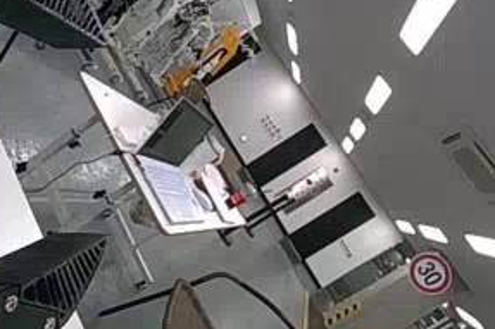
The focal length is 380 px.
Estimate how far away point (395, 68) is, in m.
4.319
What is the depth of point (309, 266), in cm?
929.6
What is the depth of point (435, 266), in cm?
427.9
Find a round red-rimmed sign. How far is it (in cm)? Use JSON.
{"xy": [432, 274], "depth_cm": 426.8}
